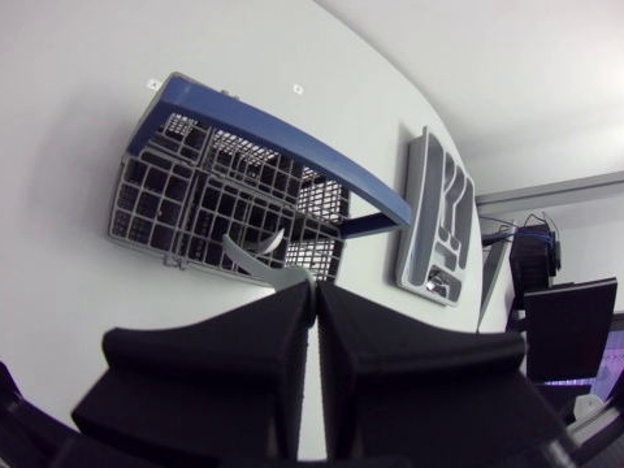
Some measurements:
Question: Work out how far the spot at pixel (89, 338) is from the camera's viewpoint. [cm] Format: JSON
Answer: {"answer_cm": 23.4}

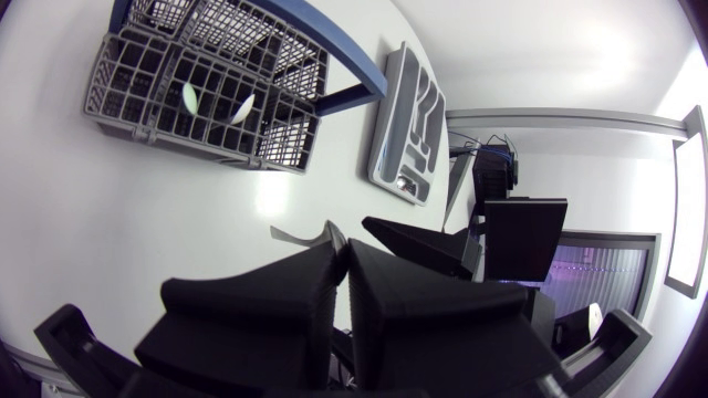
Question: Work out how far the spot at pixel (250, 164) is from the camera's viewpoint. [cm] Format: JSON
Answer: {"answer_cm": 20.1}

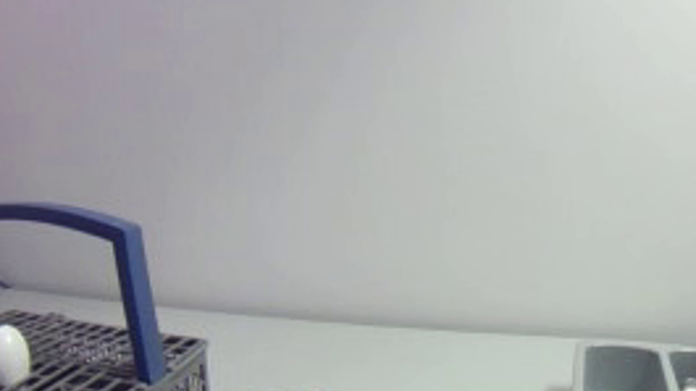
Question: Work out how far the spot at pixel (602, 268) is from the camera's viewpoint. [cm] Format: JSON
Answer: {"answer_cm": 73.9}

